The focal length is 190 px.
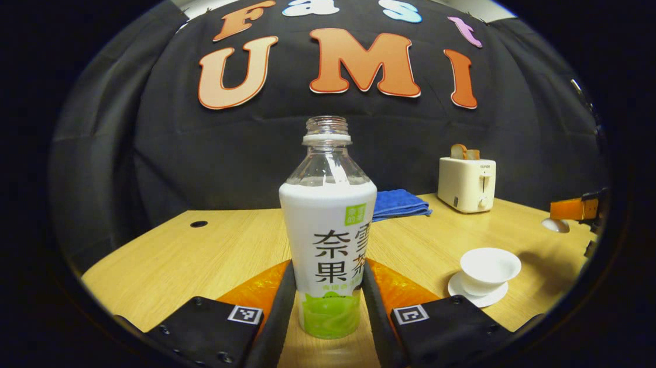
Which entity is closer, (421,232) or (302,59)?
(421,232)

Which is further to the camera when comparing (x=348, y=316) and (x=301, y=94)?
(x=301, y=94)

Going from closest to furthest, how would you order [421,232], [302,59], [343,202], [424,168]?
1. [343,202]
2. [421,232]
3. [302,59]
4. [424,168]

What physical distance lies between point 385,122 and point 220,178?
0.537 meters

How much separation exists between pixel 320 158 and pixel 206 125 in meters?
0.560

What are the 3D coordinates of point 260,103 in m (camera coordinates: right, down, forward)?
(-0.196, -0.264, 0.472)

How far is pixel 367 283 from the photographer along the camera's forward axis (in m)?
0.107

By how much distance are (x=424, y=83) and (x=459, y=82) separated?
167 millimetres

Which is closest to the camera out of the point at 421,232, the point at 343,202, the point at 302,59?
the point at 343,202

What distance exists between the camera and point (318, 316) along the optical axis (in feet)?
0.339

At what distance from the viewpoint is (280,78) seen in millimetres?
462

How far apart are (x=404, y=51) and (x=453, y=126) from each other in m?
0.355

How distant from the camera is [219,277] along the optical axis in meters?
0.212

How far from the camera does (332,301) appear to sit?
10.3cm

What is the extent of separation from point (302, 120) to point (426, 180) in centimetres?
45.9

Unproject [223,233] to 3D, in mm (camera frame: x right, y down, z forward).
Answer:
(-242, 133, 371)

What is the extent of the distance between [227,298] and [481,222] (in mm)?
460

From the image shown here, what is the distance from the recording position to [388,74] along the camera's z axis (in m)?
0.470

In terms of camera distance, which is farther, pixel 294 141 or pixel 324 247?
pixel 294 141

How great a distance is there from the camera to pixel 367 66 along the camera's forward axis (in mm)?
464

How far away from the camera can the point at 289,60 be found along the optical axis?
0.451 meters

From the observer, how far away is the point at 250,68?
1.460 ft

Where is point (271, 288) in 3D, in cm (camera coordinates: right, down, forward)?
(-3.4, 7.2, 9.2)
